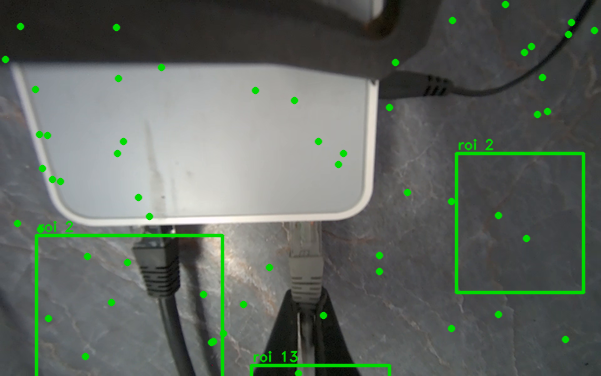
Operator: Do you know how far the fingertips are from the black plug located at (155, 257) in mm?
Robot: 62 millimetres
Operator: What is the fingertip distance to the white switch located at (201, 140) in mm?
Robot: 75 millimetres
